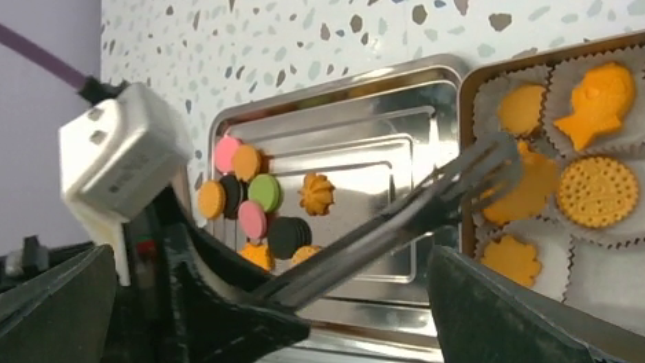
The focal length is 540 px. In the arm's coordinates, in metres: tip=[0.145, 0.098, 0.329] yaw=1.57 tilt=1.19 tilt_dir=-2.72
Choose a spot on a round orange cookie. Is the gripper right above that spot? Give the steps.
Round orange cookie: at (598, 190)
Where the gripper would land: (603, 263)
Offset right in the image ≈ 0.004 m
Offset up in the image ≈ 0.048 m
Image right, in the arm's axes = (cos(yaw), sin(yaw)) = (cos(1.57), sin(1.57)) = (0.001, 1.000)
Image up, in the arm's axes = (-sin(yaw), cos(yaw)) = (-1.000, 0.001)
Move = offset right · image right + offset up · image up = 0.004 · (0.001, 1.000) + 0.048 · (-1.000, 0.001) = (-0.048, 0.004) m
Goal = tip + move = (0.145, 0.098) + (-0.048, 0.004) = (0.097, 0.102) m
Length of the move = √((-0.048)² + 0.004²) = 0.048 m
Lined up (within 0.02 m)? 0.048 ≥ 0.02, so no
